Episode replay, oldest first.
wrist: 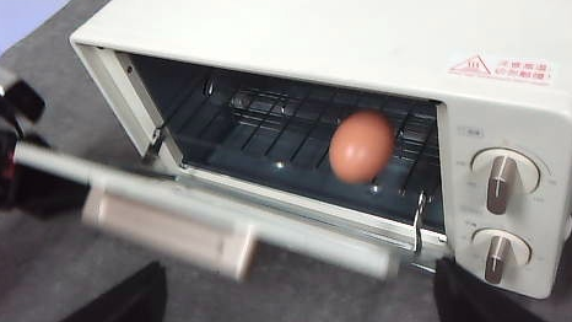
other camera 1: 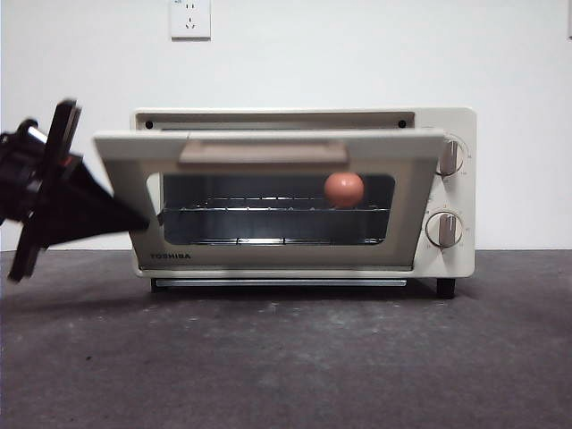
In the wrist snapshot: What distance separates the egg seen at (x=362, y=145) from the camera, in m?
The depth of the egg seen at (x=362, y=145) is 0.39 m.
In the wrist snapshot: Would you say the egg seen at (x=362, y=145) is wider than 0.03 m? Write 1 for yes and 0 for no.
1
